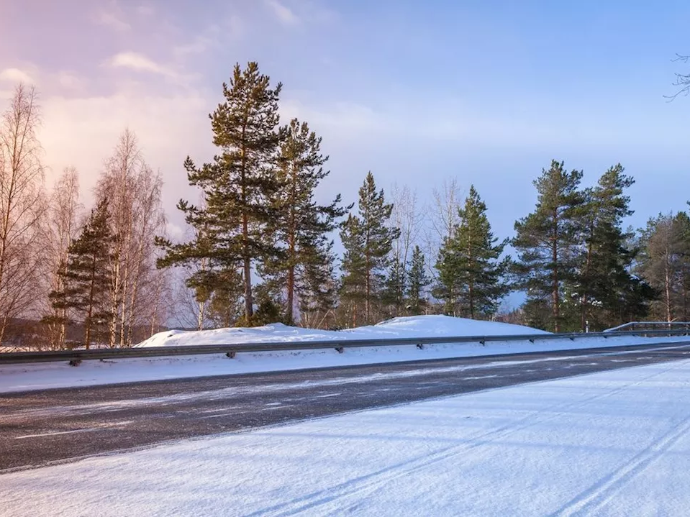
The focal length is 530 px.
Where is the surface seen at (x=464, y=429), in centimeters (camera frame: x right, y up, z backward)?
(136, -196, -603)

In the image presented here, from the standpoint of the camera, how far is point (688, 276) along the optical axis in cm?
5674

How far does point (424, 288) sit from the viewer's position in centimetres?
5046

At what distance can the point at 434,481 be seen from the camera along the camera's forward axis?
4149mm

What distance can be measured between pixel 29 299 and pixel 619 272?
4315 centimetres

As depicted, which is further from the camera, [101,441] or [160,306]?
[160,306]

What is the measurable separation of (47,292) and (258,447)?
3115 centimetres

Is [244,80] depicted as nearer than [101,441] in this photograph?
No

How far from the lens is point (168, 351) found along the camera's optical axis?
15.1 m

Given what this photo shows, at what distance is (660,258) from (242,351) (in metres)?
53.8

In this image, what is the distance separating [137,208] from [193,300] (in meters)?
17.4

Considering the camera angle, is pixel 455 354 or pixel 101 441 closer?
pixel 101 441

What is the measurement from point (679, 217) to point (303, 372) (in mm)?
57816

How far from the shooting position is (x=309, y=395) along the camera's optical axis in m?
9.25

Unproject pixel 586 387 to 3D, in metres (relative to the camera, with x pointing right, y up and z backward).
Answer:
(4.48, -2.39, -9.82)

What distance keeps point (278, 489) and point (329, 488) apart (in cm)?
38

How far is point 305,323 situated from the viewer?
51.5m

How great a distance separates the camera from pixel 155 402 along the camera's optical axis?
8590 mm

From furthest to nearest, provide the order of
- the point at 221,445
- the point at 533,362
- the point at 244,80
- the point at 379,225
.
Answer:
the point at 379,225 → the point at 244,80 → the point at 533,362 → the point at 221,445

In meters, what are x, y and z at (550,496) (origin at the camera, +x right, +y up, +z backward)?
(1.50, -1.74, -3.86)

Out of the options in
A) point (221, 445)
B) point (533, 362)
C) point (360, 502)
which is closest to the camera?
point (360, 502)

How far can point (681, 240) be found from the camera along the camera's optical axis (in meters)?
55.7

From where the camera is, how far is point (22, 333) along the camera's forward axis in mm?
30646
